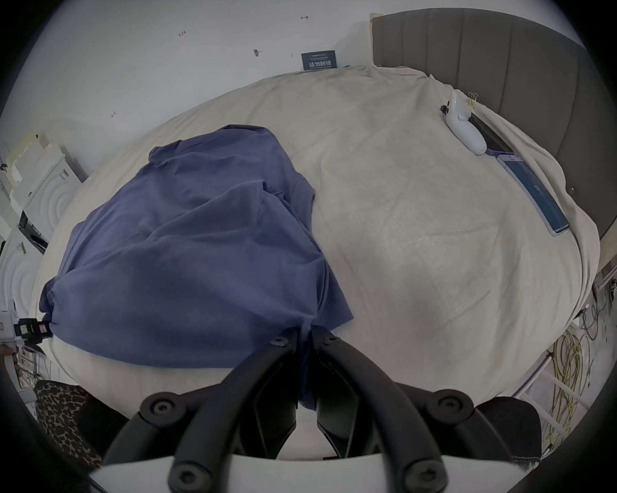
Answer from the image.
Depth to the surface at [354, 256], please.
14.6 cm
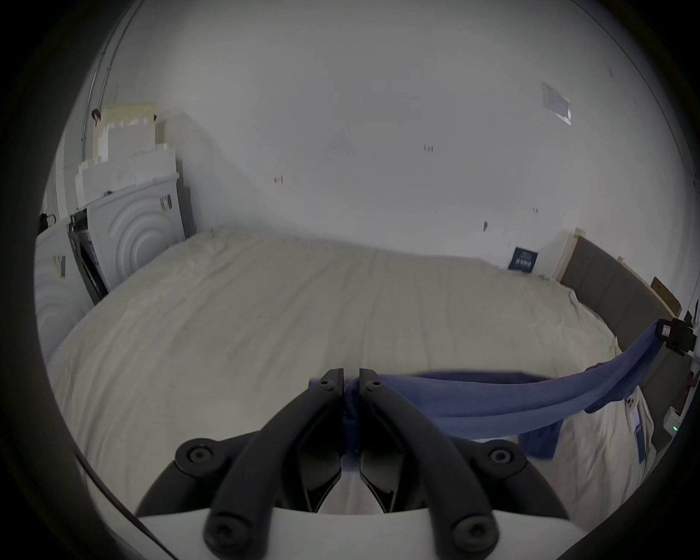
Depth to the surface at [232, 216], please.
98.8 cm
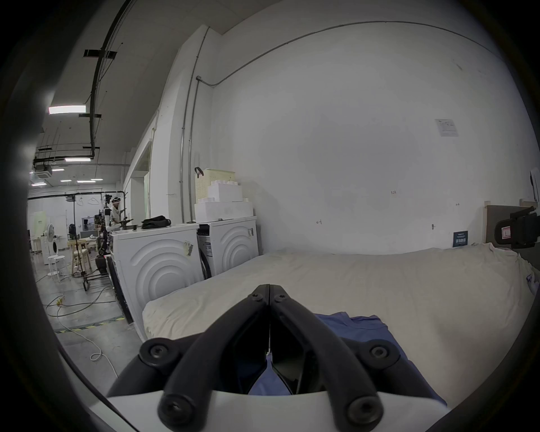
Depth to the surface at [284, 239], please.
154.3 cm
